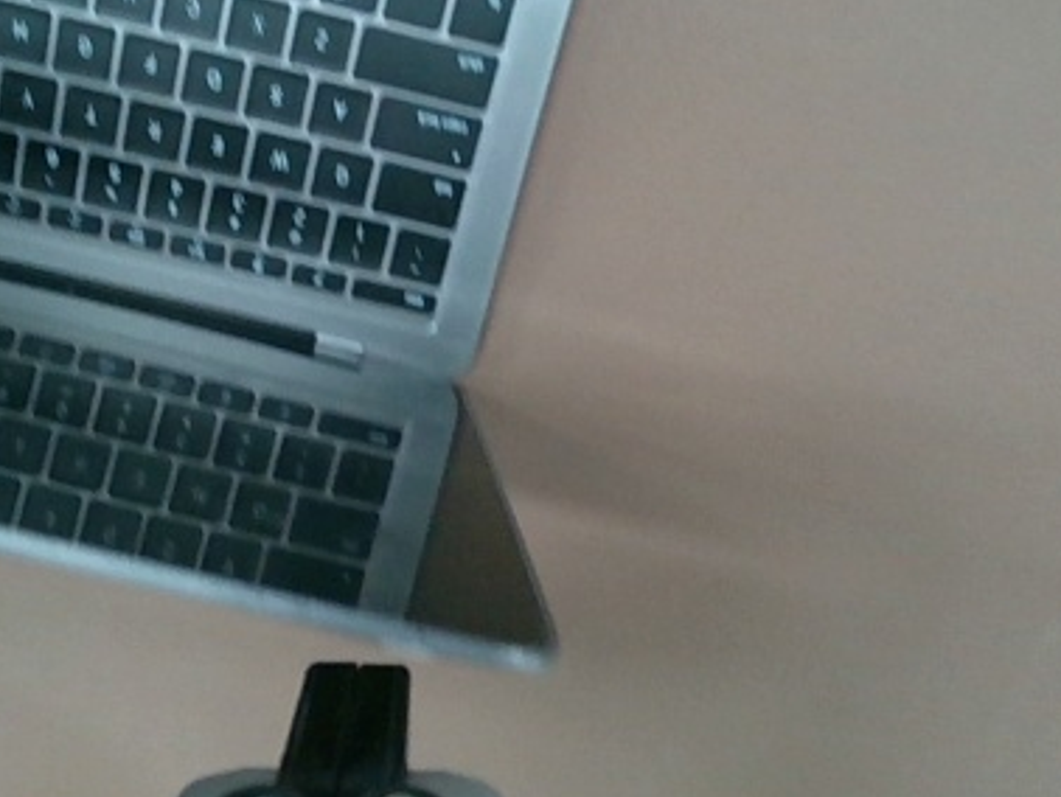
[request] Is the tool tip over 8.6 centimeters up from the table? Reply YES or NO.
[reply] YES
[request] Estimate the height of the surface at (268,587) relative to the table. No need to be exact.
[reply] 16 centimeters
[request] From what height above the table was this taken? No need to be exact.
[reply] 33 centimeters
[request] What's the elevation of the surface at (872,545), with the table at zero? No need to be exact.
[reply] 0 centimeters
